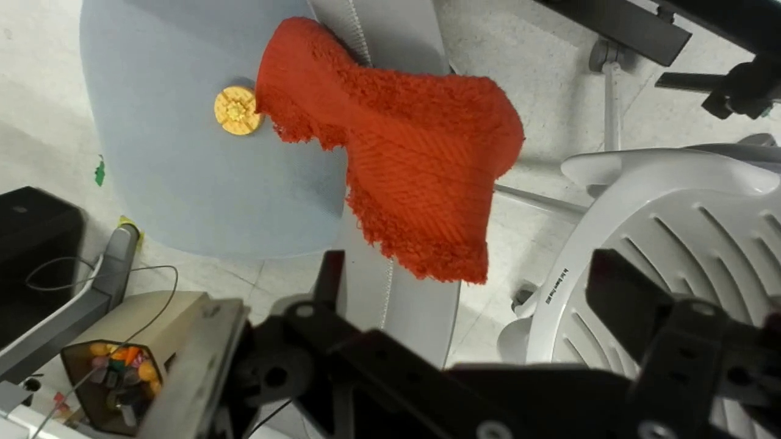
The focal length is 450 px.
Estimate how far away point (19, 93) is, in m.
1.246
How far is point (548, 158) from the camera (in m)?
1.094
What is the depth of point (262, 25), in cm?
63.8
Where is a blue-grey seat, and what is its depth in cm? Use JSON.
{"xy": [201, 177], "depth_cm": 73.5}
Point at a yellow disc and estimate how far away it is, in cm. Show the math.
Pixel: (238, 110)
Opposite edges: (229, 85), (245, 135)
Apparent size = √((245 - 229)² + (135 - 85)²) = 52 px
True size ≈ 7.5 cm
Distance from the camera = focal length × true size / apparent size = 450 × 7.5 / 52 = 64.9 cm
